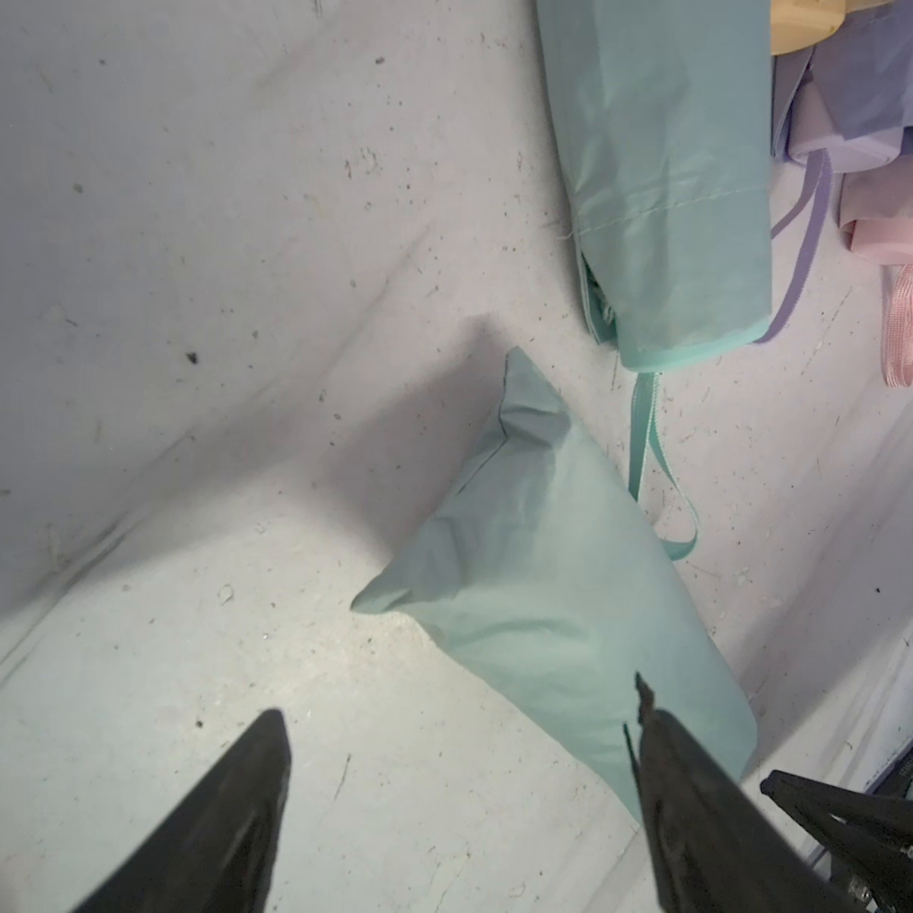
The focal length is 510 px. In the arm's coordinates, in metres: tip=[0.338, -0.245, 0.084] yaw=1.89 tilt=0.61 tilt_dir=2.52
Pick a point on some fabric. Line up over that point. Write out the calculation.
Fabric: pixel (539, 581)
Where the gripper would land: (366, 607)
Error right in the image ≈ 0.036 m
Error up in the image ≈ 0.013 m
Image right, in the arm's axes = (cos(yaw), sin(yaw)) = (cos(1.89), sin(1.89)) = (-0.314, 0.949)
Image up, in the arm's axes = (-sin(yaw), cos(yaw)) = (-0.949, -0.314)
Move = error right × image right + error up × image up = 0.036 × (-0.314, 0.949) + 0.013 × (-0.949, -0.314) = (-0.024, 0.030) m
Goal = tip + move = (0.338, -0.245) + (-0.024, 0.030) = (0.314, -0.215) m
Distance to move = √((-0.024)² + 0.030²) = 0.038 m
Lined up already (within 0.02 m)? 0.038 ≥ 0.02, so no
